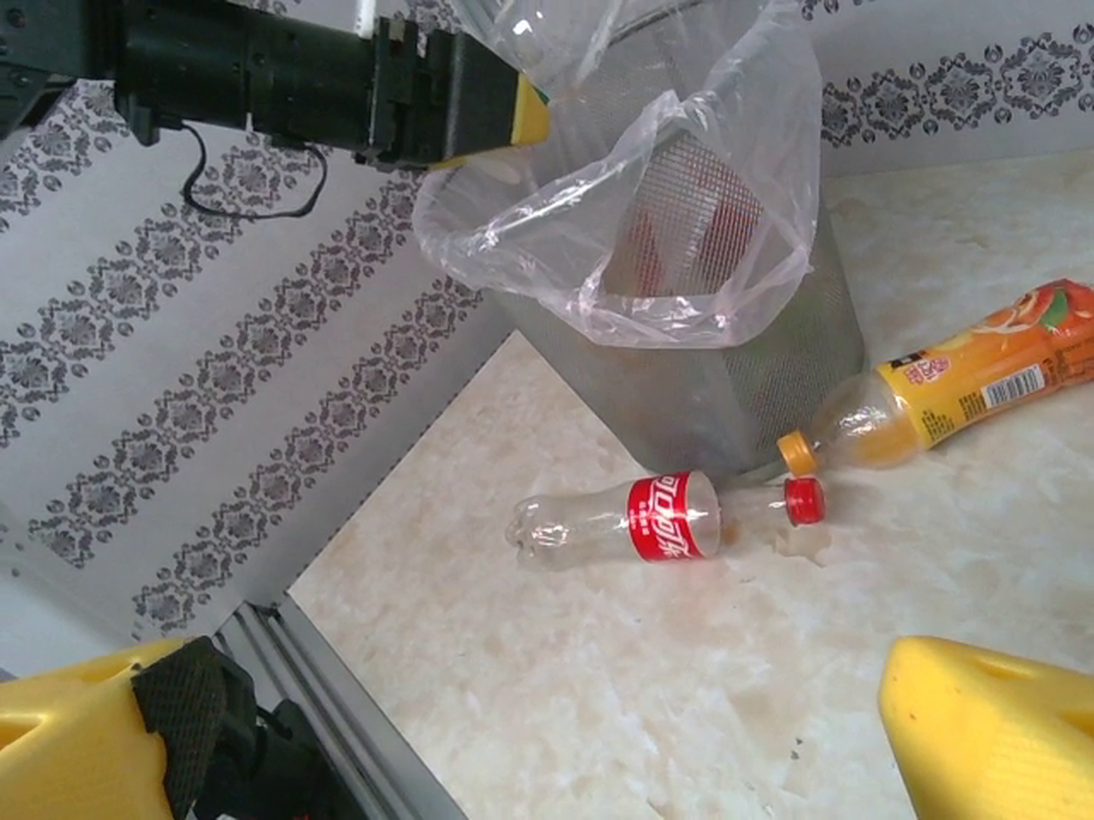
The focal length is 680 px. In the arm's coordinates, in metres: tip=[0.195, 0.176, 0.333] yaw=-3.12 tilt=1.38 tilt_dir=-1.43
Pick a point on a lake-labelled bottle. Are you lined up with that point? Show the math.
Lake-labelled bottle: pixel (1031, 349)
Spot straight below the gripper: below the image
Gap right in the image ≈ 0.178 m
Gap up in the image ≈ 0.284 m
Image right, in the arm's axes = (cos(yaw), sin(yaw)) = (cos(-3.12), sin(-3.12)) = (-1.000, -0.022)
Image up, in the arm's axes = (-sin(yaw), cos(yaw)) = (0.022, -1.000)
Move = gap right × image right + gap up × image up = 0.178 × (-1.000, -0.022) + 0.284 × (0.022, -1.000) = (-0.172, -0.288) m
Target = tip + move = (0.195, 0.176) + (-0.172, -0.288) = (0.023, -0.112) m
Length of the move = √((-0.172)² + (-0.288)²) = 0.335 m
Lined up (within 0.02 m)? 0.335 ≥ 0.02, so no
